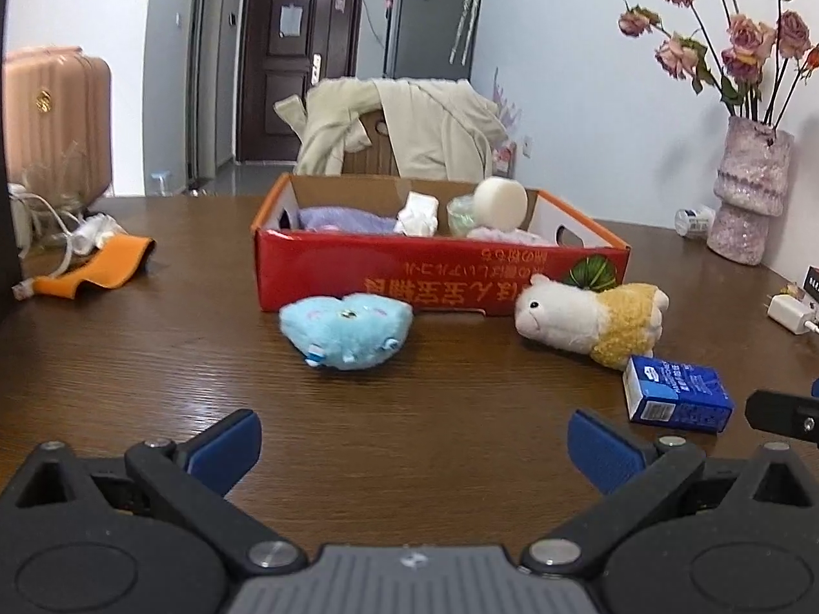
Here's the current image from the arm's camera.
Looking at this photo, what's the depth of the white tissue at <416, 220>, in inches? Looks like 20.1 in.
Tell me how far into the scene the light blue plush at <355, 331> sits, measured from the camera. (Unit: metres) It's roughly 0.307 m from the lens.
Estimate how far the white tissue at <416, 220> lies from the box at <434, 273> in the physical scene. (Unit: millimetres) My estimate is 140 mm.
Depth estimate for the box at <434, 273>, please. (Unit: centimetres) Around 38.5 cm.
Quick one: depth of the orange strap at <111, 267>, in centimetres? Somewhere near 40.4 cm.
